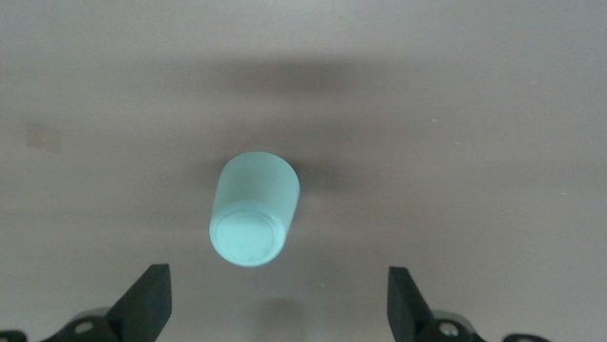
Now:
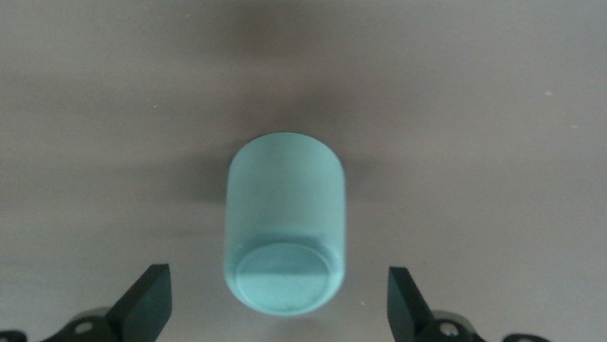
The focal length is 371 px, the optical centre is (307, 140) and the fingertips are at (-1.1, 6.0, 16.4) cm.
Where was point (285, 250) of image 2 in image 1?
[247, 217]
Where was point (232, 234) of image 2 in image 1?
[215, 211]
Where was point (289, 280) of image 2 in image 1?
[250, 238]
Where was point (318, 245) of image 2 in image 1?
[269, 217]
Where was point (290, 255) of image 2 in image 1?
[250, 221]
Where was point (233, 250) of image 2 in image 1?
[215, 218]
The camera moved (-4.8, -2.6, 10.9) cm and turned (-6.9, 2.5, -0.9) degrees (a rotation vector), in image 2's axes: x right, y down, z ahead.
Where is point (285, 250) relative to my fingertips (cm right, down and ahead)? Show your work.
Match in image 1: (247, 217)
Lens distortion: small
Without the rotation = (247, 217) rotated by (6.9, -2.5, 0.9) degrees = (231, 171)
Shift in y = 171 - 250 = -79 px
Pixels from centre = 171 - 140 = 31 px
Depth = (focal length * move down - pixels from centre * move ahead) / shift = (371 * (-2.6) - 31 * 10.9) / (-79) = (-964.6 - 337.9) / (-79) = -1302.5 / (-79) = 16.5 cm
Right of the camera = (x - centre x) * depth / focal length = (285 - 307) * 16.5 / 371 = -1.0 cm
Down from the camera = (y - centre y) * depth / focal length = (250 - 140) * 16.5 / 371 = 4.9 cm
Offset = (right, down, depth) - fingertips = (-1.0, 4.9, 16.5) - (-1.1, 6.0, 16.4) = (0.1, -1.1, 0.1) cm
Between the fingers? maybe
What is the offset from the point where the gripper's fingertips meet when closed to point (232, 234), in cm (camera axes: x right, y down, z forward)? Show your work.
Match in image 1: (215, 211)
Lens distortion: small
Without the rotation = (215, 211) rotated by (6.9, -2.5, 0.9) degrees = (198, 165)
Shift in y = 165 - 234 = -69 px
Pixels from centre = 165 - 140 = 25 px
Depth = (focal length * move down - pixels from centre * move ahead) / shift = (371 * (-2.6) - 25 * 10.9) / (-69) = (-964.6 - 272.5) / (-69) = -1237.1 / (-69) = 17.9 cm
Right of the camera = (x - centre x) * depth / focal length = (232 - 307) * 17.9 / 371 = -3.6 cm
Down from the camera = (y - centre y) * depth / focal length = (234 - 140) * 17.9 / 371 = 4.5 cm
Offset = (right, down, depth) - fingertips = (-3.6, 4.5, 17.9) - (-1.1, 6.0, 16.4) = (-2.5, -1.5, 1.5) cm
Between the fingers? no
